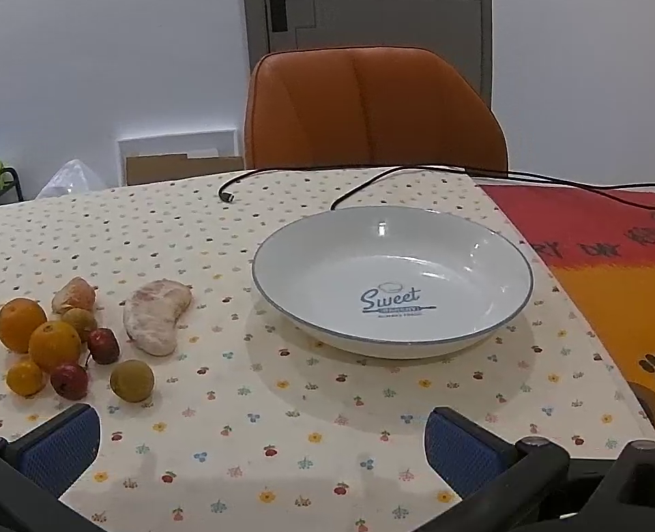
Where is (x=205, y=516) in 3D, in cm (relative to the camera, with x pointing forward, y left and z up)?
(21.8, 5.6, -12.0)

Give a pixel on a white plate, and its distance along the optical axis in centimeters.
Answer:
(505,274), 37.0 centimeters

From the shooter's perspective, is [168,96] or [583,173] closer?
[583,173]

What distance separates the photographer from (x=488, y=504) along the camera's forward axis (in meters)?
0.070

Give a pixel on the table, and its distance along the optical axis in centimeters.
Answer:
(245, 451), 25.7 centimeters

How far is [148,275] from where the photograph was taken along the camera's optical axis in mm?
433

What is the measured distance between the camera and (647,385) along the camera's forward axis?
296 mm

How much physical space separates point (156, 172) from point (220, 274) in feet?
4.829

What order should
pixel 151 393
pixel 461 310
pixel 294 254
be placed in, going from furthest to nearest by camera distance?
pixel 294 254
pixel 461 310
pixel 151 393

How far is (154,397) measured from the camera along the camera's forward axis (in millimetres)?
291

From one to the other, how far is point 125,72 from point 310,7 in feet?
2.287

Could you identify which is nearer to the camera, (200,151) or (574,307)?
(574,307)

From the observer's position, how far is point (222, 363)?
1.058ft

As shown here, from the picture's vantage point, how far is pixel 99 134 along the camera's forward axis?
5.676 ft

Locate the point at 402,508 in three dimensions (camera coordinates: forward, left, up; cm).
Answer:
(22.5, -3.9, -11.5)

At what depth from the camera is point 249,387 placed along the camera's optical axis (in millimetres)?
304

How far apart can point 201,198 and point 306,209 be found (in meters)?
0.137

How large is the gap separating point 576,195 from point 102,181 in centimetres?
162.7

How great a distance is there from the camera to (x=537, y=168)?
4.821 feet

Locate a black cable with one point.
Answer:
(357, 189)
